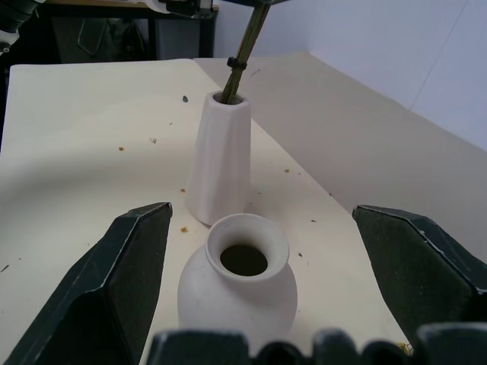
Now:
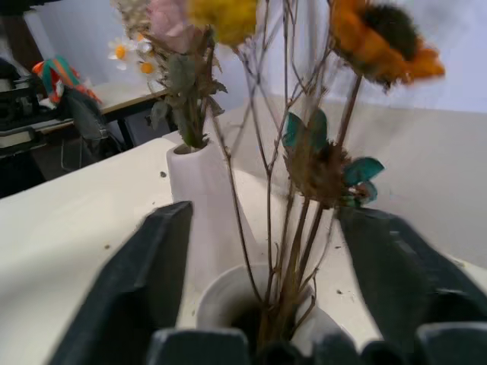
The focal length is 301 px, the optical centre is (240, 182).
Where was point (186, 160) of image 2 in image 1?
[221, 109]
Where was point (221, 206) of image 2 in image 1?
[235, 156]
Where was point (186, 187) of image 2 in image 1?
[212, 131]
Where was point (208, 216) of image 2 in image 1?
[221, 160]
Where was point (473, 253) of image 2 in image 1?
hidden
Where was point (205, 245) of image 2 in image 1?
[211, 182]
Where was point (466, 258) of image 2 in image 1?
hidden
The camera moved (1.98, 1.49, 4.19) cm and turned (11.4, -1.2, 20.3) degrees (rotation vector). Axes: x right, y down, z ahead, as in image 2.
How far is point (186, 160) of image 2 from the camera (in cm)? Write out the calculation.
In image 1: (221, 109)
Lens distortion: small
Without the rotation = (221, 109) rotated by (-11.4, 1.2, -20.3) degrees = (214, 179)
Shift in x = 214 − 186 = 28 px
Pixels from centre = 214 − 240 = -26 px
Depth = (focal length × move right − pixels from centre × move ahead) / shift = (301 × 1.98 − (-26) × 4.19) / 28 = (595.98 − (-108.94)) / 28 = 704.92 / 28 = 25.2 cm
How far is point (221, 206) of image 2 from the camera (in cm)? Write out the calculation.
In image 1: (235, 156)
Lens distortion: small
Without the rotation = (235, 156) rotated by (-11.4, 1.2, -20.3) degrees = (243, 217)
Shift in x = 243 − 221 = 22 px
Pixels from centre = 243 − 240 = 3 px
Depth = (focal length × move right − pixels from centre × move ahead) / shift = (301 × 1.98 − 3 × 4.19) / 22 = (595.98 − 12.57) / 22 = 583.41 / 22 = 26.5 cm
